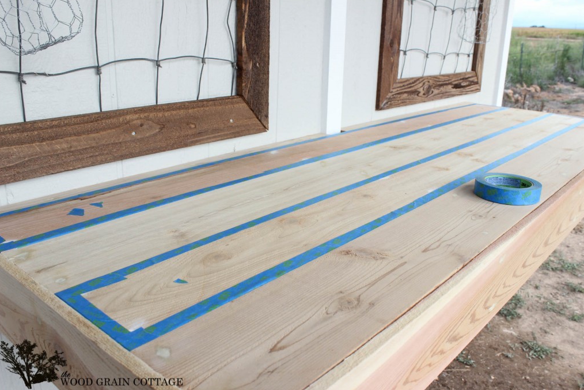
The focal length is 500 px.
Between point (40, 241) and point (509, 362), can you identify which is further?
point (509, 362)

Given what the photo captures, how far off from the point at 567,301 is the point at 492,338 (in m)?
0.55

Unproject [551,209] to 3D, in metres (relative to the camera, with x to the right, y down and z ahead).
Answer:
(0.59, 0.03, 1.15)

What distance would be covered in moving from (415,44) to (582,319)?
1456 millimetres

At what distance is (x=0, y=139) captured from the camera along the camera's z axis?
38.8 inches

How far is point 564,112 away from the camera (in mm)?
6620

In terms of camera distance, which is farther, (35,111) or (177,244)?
(35,111)

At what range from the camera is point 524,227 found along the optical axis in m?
1.00

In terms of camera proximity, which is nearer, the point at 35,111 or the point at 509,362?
the point at 35,111

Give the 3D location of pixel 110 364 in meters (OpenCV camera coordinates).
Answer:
(-0.21, 0.20, 0.58)

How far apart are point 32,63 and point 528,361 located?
2.00m

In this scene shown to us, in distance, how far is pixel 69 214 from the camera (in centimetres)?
99

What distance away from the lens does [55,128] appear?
1.06m

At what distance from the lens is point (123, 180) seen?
1.21 metres

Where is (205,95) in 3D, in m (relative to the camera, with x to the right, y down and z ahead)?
(-0.24, -0.27, 1.39)

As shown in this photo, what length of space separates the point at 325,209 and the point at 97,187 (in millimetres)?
532

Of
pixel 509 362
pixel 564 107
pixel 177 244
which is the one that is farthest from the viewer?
pixel 564 107

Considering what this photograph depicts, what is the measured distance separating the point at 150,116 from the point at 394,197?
2.04ft

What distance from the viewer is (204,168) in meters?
1.33

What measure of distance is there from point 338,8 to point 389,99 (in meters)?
0.52

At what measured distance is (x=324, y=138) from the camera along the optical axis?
172 centimetres

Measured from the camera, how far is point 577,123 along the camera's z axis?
2090 millimetres

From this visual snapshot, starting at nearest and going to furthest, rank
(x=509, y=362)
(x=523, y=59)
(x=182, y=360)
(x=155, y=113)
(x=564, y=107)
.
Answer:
(x=182, y=360) < (x=155, y=113) < (x=509, y=362) < (x=564, y=107) < (x=523, y=59)
